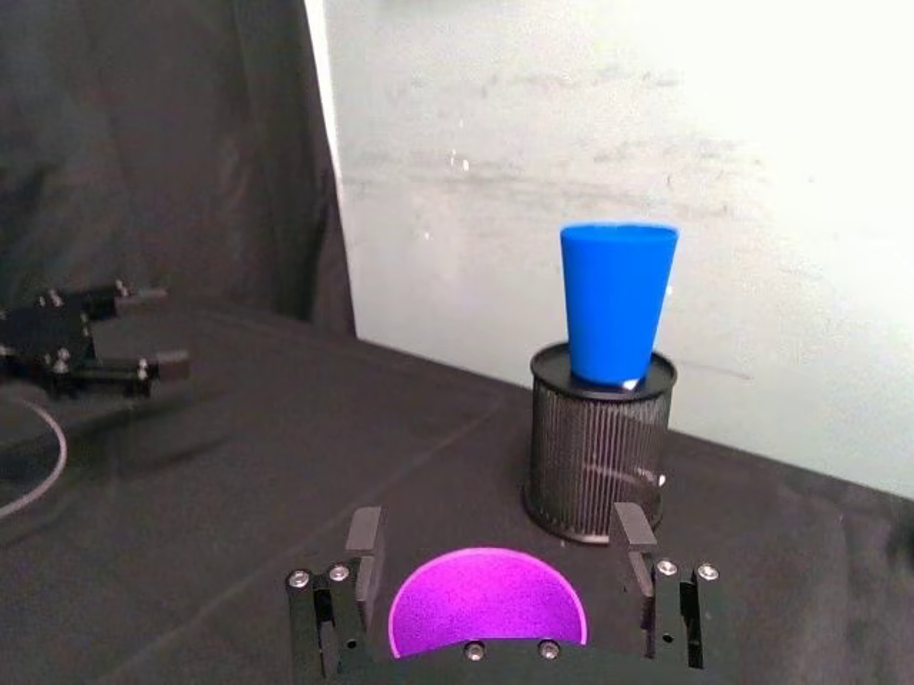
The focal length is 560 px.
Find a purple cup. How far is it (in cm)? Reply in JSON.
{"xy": [477, 592], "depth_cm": 22.5}
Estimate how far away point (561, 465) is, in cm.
32.7
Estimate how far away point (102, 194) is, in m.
0.771
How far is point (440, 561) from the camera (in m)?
0.215
